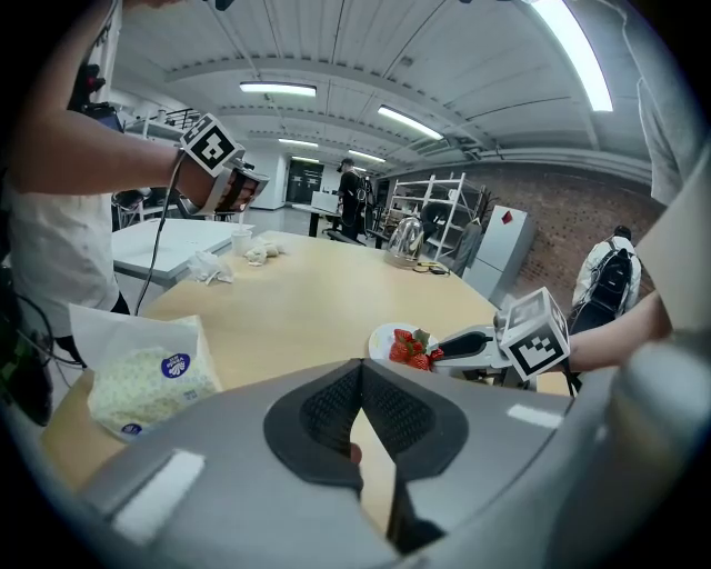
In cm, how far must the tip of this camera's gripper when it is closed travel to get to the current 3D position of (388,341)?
18.8

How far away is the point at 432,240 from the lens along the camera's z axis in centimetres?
335.5

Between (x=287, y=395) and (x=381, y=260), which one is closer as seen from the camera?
(x=287, y=395)

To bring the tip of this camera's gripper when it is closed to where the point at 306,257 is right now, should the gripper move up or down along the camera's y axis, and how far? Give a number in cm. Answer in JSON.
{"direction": "up", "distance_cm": 13.3}

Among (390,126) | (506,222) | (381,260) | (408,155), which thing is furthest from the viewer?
(408,155)

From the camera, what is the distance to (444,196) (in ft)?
10.71

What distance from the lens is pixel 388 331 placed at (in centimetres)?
30.6

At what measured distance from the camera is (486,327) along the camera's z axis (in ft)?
0.76

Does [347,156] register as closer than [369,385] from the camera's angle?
No

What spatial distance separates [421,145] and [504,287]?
359.6 cm

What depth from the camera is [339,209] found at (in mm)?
2300

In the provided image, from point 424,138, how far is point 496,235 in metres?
2.76

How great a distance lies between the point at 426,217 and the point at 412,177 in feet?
15.51

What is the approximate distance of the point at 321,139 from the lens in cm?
418.3

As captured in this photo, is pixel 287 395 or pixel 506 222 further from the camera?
pixel 506 222

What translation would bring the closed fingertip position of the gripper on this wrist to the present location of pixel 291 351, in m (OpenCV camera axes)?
(-0.107, 0.055, 0.122)

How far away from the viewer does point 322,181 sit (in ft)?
15.80

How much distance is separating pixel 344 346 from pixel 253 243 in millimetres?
460

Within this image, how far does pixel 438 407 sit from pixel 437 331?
0.34 meters

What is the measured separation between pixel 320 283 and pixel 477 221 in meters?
3.00

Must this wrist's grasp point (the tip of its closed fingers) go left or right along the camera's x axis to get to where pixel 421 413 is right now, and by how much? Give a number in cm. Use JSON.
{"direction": "right", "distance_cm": 2.0}

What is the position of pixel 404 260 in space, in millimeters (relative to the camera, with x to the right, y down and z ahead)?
(198, -81, 683)

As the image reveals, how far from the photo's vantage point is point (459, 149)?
8.394 ft

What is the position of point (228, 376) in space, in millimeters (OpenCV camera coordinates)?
(-166, 124, 166)

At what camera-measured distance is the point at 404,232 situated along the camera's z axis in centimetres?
66.2

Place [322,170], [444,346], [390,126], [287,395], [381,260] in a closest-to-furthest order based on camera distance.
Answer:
[287,395], [444,346], [381,260], [390,126], [322,170]

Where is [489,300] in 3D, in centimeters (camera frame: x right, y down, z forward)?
(191.7, 30.2, 206.7)
